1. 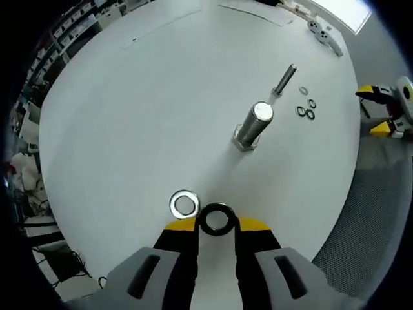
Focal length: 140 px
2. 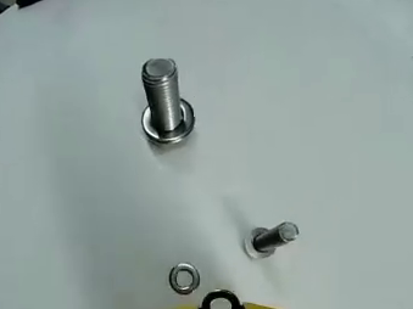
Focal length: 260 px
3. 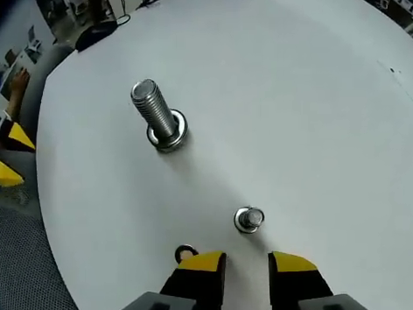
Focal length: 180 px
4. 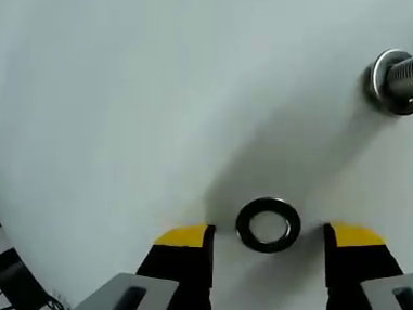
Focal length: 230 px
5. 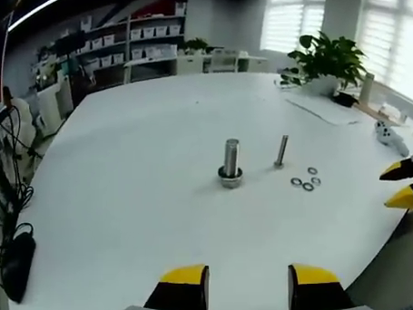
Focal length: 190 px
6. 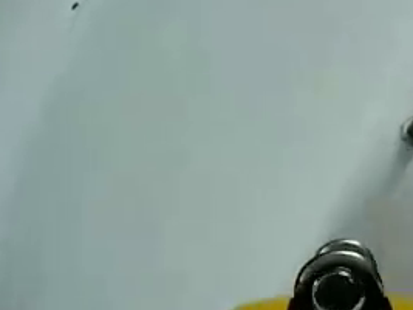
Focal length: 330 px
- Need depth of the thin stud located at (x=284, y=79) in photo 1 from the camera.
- 141 millimetres
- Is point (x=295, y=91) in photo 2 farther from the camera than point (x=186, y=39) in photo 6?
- No
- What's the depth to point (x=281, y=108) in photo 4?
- 112 millimetres
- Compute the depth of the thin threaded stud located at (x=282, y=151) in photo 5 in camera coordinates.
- 293 millimetres
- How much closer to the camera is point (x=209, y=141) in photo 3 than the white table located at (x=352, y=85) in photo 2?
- 59 millimetres
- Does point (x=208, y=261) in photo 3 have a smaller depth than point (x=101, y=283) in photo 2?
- Yes
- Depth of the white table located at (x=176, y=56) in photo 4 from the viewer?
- 123 millimetres
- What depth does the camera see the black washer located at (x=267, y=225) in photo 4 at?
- 123 millimetres
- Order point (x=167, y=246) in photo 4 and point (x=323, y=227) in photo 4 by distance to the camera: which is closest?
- Point (x=167, y=246) in photo 4
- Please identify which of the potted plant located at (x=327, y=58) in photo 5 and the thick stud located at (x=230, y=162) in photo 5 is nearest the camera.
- The thick stud
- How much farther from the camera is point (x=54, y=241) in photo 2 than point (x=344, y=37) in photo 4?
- 55 millimetres
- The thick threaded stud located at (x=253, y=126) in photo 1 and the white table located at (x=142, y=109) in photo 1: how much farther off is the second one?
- 58 millimetres
